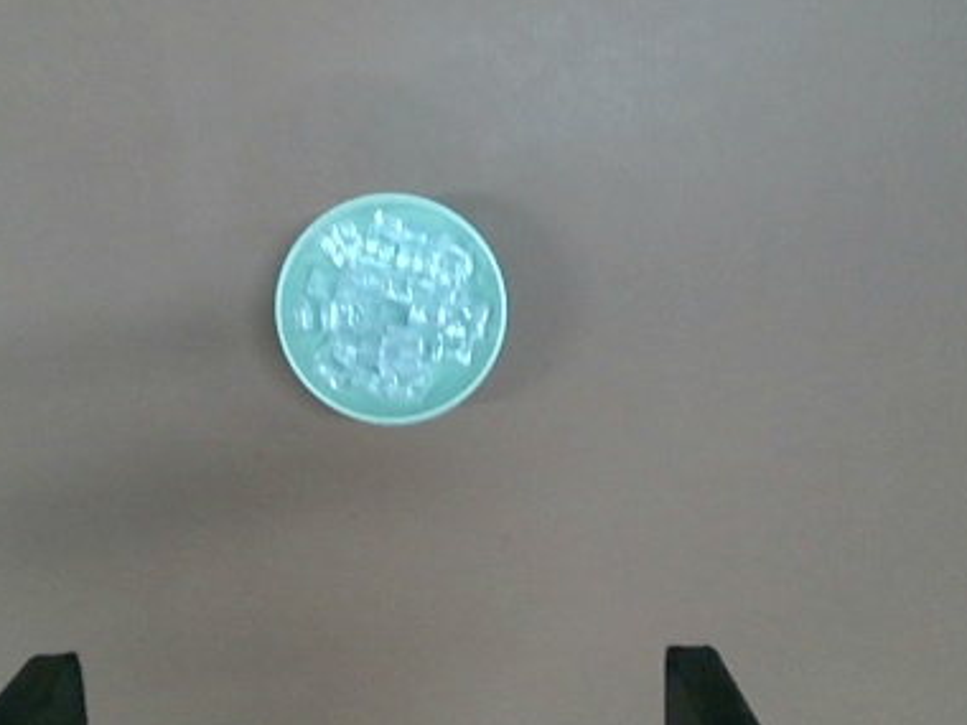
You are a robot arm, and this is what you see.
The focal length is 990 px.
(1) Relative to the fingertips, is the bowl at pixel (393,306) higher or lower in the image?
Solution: The bowl at pixel (393,306) is higher in the image.
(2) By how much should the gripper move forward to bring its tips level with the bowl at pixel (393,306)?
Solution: I'd say 43.4 centimetres.
